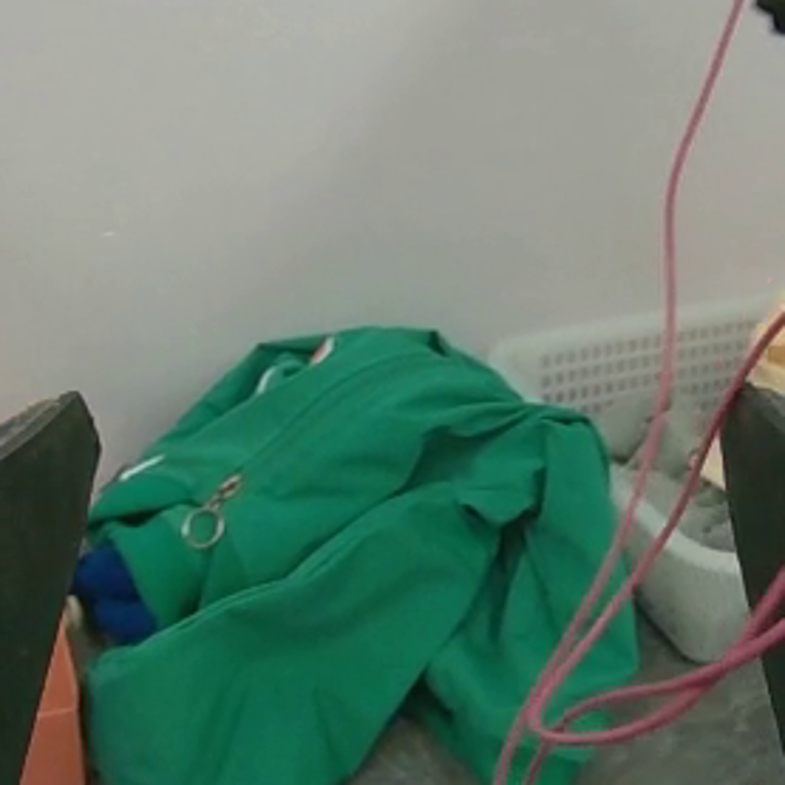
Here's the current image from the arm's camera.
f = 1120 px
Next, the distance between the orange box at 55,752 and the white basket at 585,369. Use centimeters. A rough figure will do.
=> About 42 cm.
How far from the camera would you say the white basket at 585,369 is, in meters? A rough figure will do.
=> About 0.78 m.
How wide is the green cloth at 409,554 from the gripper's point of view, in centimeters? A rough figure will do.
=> About 22 cm.
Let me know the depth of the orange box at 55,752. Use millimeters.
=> About 508 mm.
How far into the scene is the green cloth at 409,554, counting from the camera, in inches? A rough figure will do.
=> About 22 in.
